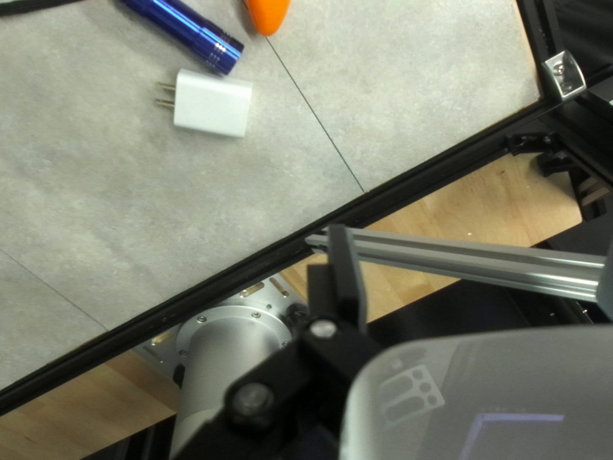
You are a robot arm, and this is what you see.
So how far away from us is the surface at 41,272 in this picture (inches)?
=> 17.0 inches
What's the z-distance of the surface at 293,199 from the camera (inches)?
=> 15.9 inches
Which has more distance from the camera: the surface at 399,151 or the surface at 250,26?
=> the surface at 399,151
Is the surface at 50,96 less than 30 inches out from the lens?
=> yep
